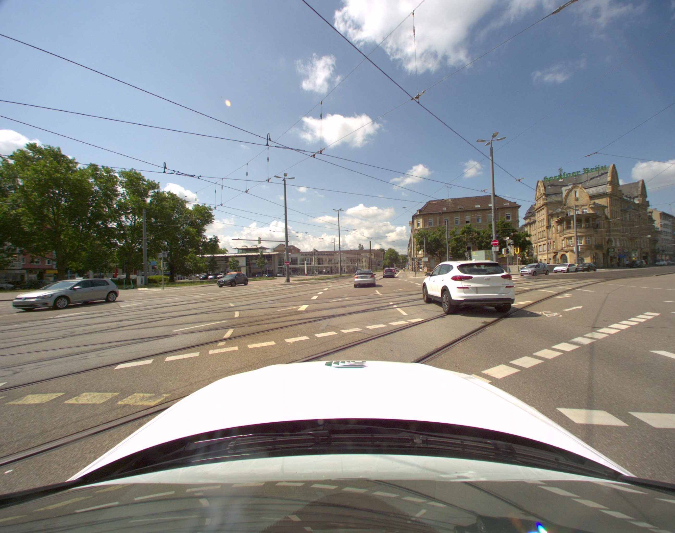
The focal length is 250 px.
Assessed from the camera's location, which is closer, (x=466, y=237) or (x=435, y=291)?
(x=435, y=291)

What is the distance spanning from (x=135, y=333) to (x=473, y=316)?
890cm

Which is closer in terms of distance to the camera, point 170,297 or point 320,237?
point 170,297

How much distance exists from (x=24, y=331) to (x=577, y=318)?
49.2 feet

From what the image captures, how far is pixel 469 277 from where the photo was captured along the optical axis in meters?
6.82

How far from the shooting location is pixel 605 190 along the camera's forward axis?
65014 mm

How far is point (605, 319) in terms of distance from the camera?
252 inches

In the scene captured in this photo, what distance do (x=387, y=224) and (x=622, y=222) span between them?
8375cm

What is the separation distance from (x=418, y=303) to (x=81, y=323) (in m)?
11.5

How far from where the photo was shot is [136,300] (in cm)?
1532

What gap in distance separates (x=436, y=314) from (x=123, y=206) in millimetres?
48690

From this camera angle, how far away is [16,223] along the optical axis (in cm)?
3386

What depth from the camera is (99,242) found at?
45.5m

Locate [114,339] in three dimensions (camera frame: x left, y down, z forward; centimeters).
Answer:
(532, 172, 590)

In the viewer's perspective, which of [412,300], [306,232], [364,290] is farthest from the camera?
[306,232]

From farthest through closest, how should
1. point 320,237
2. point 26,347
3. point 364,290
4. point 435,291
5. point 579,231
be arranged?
1. point 579,231
2. point 320,237
3. point 364,290
4. point 435,291
5. point 26,347

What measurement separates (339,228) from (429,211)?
89.1ft

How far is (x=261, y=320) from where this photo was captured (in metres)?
7.58

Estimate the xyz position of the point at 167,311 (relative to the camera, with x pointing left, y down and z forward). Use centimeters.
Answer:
(709, 185, 1024)

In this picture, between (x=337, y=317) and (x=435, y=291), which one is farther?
(x=435, y=291)

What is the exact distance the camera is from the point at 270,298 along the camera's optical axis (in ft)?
45.6

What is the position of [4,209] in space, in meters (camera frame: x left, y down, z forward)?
(44.76, -7.27, 33.45)

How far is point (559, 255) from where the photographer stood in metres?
65.1
